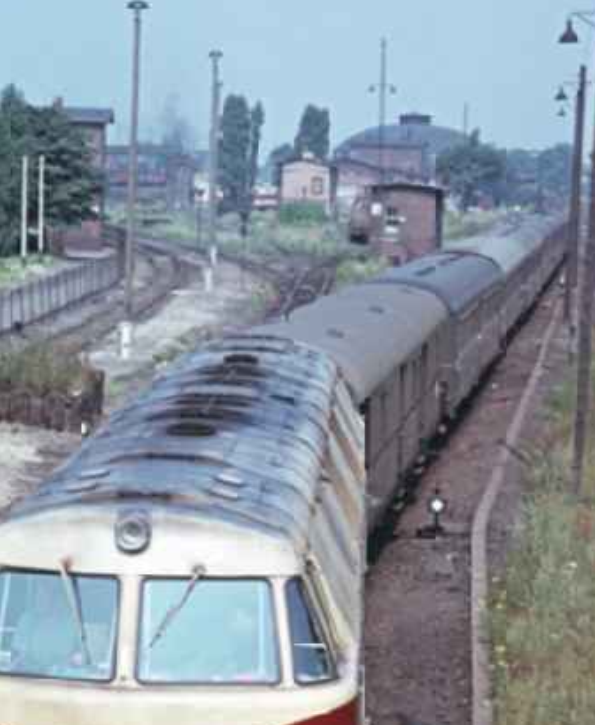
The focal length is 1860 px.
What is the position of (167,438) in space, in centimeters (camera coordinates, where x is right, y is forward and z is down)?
(-81, 1152, 47)

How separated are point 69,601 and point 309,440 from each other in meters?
4.36

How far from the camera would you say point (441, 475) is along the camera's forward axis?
32.0 m

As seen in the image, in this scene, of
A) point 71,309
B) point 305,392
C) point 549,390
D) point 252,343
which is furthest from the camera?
point 71,309

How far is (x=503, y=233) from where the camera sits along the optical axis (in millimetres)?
66512

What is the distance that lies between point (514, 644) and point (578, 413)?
10.4 metres

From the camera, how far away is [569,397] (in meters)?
42.3

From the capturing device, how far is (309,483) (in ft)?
37.8

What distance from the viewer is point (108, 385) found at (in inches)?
1715

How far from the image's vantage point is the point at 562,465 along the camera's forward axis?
32.1 m

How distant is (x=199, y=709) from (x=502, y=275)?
38.7m

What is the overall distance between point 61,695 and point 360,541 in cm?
663

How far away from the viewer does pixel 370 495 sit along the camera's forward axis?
20752 mm

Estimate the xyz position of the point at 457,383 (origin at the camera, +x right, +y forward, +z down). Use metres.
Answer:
(2.94, 34.35, 0.40)

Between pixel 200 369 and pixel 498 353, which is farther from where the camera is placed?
pixel 498 353

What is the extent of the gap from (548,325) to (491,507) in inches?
1373

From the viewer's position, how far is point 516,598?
22.4 meters

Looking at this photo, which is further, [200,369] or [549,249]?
[549,249]

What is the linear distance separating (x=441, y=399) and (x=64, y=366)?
9287mm

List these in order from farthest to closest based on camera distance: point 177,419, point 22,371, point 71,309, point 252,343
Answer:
1. point 71,309
2. point 22,371
3. point 252,343
4. point 177,419

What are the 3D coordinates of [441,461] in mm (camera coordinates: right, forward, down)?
(2583, 33427, 1782)

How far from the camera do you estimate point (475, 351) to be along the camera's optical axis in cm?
3876

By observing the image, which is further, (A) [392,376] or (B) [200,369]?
(A) [392,376]
